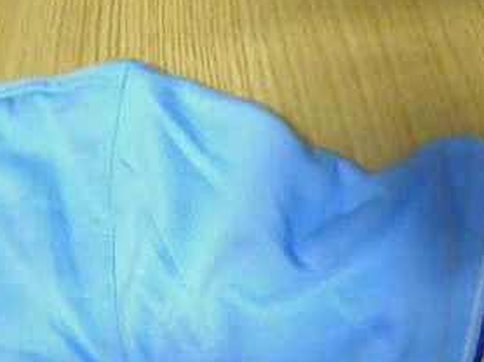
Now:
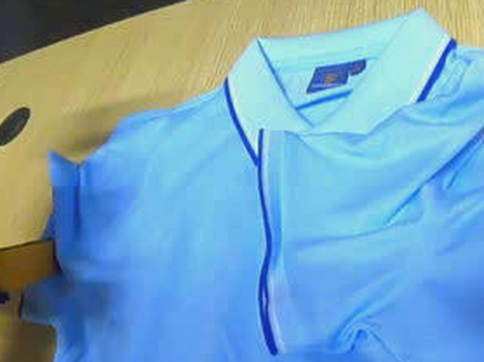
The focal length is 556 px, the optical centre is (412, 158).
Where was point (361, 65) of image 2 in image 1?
out of view
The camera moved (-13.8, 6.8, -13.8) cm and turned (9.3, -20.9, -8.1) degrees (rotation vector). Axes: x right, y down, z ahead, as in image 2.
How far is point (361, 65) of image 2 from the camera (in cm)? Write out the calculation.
In image 1: out of view, so can't triangulate
Depth by eye: about 38.9 cm
